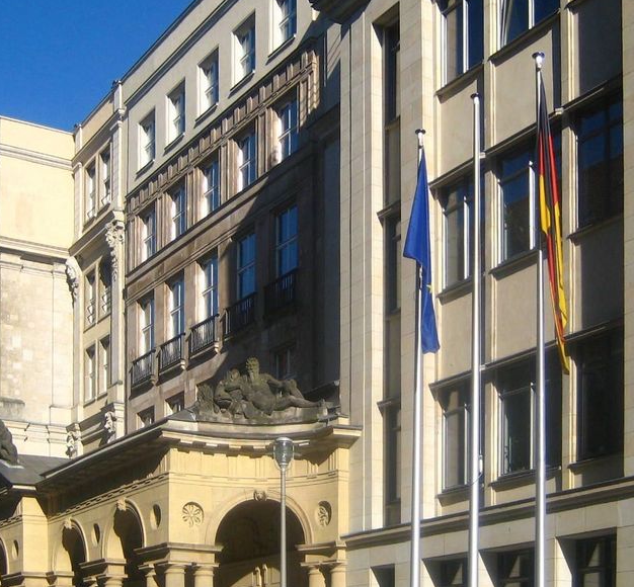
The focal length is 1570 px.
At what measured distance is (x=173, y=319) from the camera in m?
50.1

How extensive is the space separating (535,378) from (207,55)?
24810 mm

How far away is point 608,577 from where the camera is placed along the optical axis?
2649cm

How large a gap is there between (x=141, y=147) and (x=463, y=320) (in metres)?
25.6

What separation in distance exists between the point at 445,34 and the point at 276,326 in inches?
450

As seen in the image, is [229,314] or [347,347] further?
[229,314]

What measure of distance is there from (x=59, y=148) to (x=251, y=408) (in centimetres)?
2947

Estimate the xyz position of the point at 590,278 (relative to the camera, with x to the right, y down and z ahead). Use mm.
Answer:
(4806, -258, 27458)

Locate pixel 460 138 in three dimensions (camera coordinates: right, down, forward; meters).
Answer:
(2.93, -3.18, 32.00)

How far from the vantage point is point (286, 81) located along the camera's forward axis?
42764 mm

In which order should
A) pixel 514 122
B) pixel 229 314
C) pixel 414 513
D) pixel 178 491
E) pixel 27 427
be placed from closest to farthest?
1. pixel 414 513
2. pixel 514 122
3. pixel 178 491
4. pixel 229 314
5. pixel 27 427

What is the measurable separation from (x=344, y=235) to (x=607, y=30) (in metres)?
9.79

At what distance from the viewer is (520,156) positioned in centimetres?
2999

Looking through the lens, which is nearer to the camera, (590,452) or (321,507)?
(590,452)

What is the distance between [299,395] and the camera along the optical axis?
121ft

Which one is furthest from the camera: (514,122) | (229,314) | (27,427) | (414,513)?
(27,427)

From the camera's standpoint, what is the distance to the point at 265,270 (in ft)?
141

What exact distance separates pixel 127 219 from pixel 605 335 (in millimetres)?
30259

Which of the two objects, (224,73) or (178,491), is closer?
(178,491)

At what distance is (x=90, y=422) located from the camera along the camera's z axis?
5741cm

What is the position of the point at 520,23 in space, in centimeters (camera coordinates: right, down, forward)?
(395, -525, 3037)

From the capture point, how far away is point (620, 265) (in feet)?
87.8

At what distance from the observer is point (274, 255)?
4284 cm
